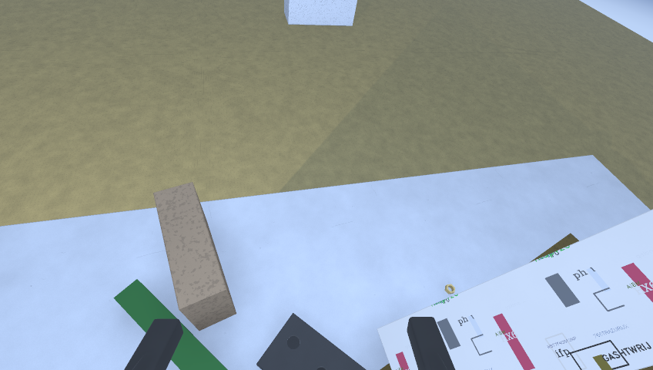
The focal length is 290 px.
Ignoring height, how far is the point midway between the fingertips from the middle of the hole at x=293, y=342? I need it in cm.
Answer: 2.6cm
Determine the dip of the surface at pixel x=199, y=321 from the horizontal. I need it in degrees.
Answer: 90°
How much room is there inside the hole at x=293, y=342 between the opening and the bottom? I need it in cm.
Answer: 0.5cm
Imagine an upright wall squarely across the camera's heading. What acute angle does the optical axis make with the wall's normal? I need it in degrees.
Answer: 51°
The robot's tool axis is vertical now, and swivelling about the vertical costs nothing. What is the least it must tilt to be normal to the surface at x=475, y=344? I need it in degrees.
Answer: 44°
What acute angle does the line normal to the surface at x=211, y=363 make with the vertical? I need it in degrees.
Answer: 0°
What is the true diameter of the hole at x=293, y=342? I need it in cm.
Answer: 1.2cm
